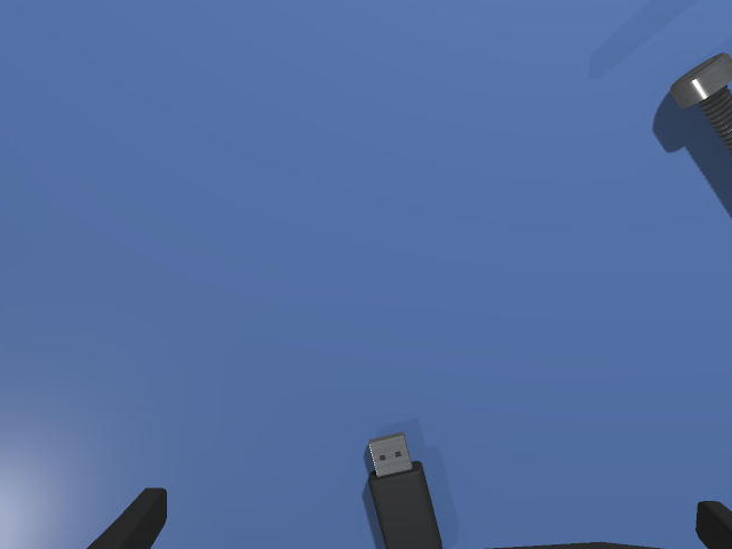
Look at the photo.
the USB stick seen at column 402, row 496 depth estimate:
0.25m.
the bolt seen at column 726, row 116 distance from viewpoint:
0.23m.
lens-to-surface at column 238, row 90 distance:
0.25m.
the surface at column 705, row 243 distance from viewpoint:
0.25m.
distance from camera to the surface at column 289, row 16:
0.24m.
the surface at column 328, row 153 depth:
0.25m.
range to the surface at column 452, row 98:
0.24m.
